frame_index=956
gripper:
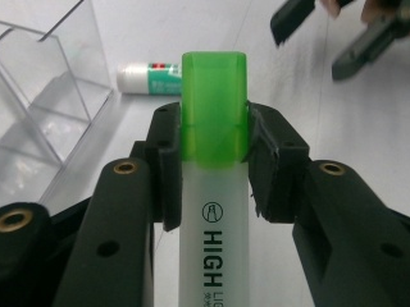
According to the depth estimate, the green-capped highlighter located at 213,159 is 9 cm from the camera.
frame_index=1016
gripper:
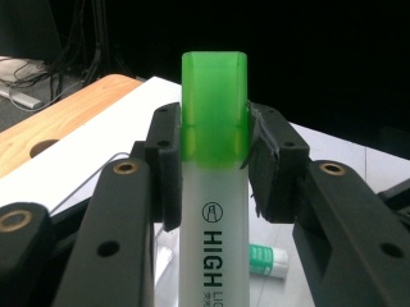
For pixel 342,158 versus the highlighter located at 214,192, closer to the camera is the highlighter located at 214,192.
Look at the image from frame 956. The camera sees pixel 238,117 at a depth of 9 cm.
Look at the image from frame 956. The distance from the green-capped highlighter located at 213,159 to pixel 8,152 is 12 cm.
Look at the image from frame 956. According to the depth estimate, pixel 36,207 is 6 cm from the camera.
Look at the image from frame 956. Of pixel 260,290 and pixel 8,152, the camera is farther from pixel 260,290.
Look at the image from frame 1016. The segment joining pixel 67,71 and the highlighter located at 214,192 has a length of 185 cm.
